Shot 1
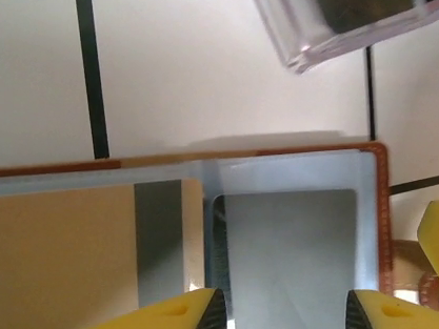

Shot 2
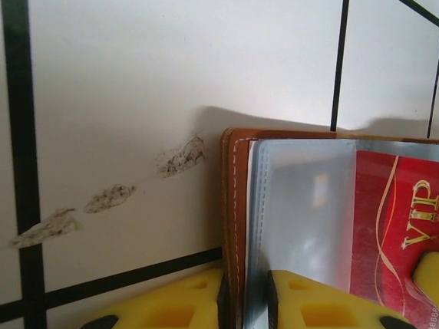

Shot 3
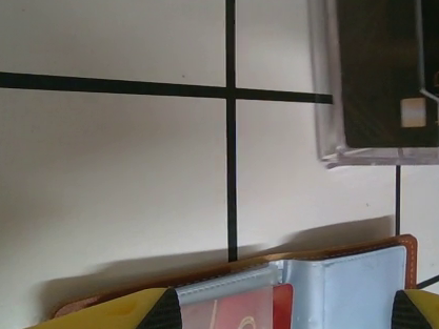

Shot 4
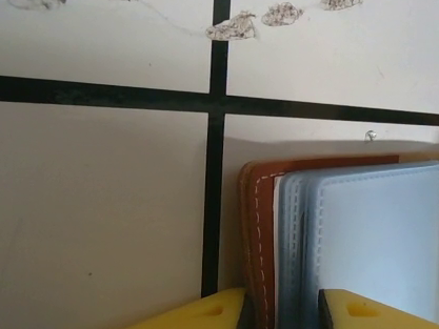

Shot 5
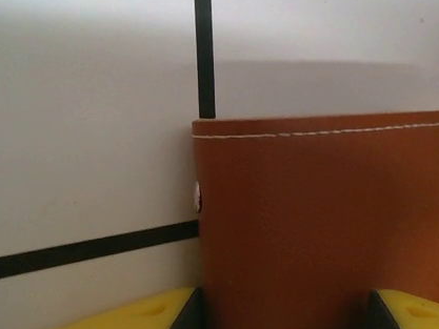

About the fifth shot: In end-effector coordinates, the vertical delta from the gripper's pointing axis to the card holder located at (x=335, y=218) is 0.021 m up.
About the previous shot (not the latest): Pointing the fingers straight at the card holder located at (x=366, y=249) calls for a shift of 0.020 m right and 0.005 m up.
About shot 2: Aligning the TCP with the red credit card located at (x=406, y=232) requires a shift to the right.
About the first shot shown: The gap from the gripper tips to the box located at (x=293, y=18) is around 0.096 m.
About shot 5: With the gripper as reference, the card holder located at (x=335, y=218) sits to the right.
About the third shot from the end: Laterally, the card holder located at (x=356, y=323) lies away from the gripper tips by 0.031 m right.
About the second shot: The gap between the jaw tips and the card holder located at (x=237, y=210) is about 0.027 m.
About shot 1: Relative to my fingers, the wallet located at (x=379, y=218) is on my right.
